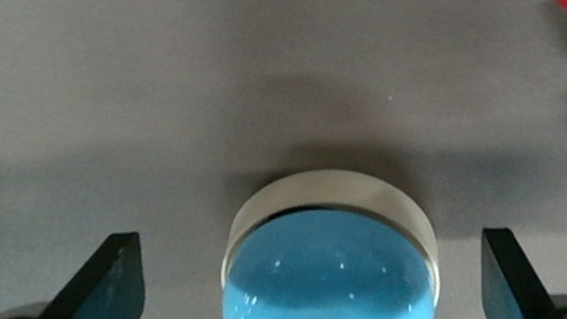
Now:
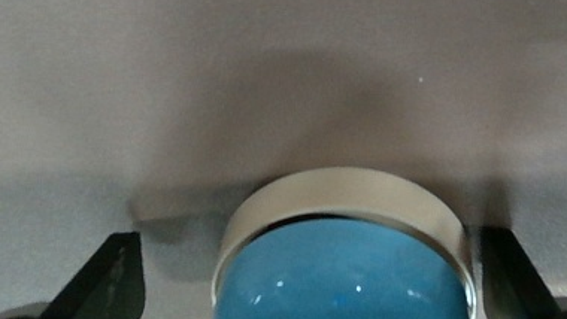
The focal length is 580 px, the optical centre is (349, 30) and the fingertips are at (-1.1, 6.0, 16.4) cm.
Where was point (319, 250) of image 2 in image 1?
[309, 236]
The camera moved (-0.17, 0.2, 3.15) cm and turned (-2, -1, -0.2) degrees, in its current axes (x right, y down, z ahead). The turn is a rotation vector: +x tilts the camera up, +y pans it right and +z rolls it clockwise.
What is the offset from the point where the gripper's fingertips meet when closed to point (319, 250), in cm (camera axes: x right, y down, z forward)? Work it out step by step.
Same point in image 1: (309, 236)
Lens distortion: small
With the camera's turn undone = (309, 236) rotated by (2, 1, 0.2) degrees = (319, 213)
Parallax in y = 213 − 250 = -37 px
Pixels from centre = 213 − 30 = 183 px
Depth = (focal length × move down − pixels from centre × move ahead) ÷ parallax = (580 × 0.2 − 183 × 3.15) ÷ (-37) = (116 − 576.45) ÷ (-37) = -460.45 ÷ (-37) = 12.4 cm
Right of the camera = (x − centre x) × depth ÷ focal length = (319 − 349) × 12.4 ÷ 580 = -0.6 cm
Down from the camera = (y − centre y) × depth ÷ focal length = (250 − 30) × 12.4 ÷ 580 = 4.7 cm
From the fingertips = (right, down, depth) − fingertips = (-0.6, 4.7, 12.4) − (-1.1, 6.0, 16.4) = (0.5, -1.3, -4.0) cm
If I closed now, would that point be between the fingertips? maybe
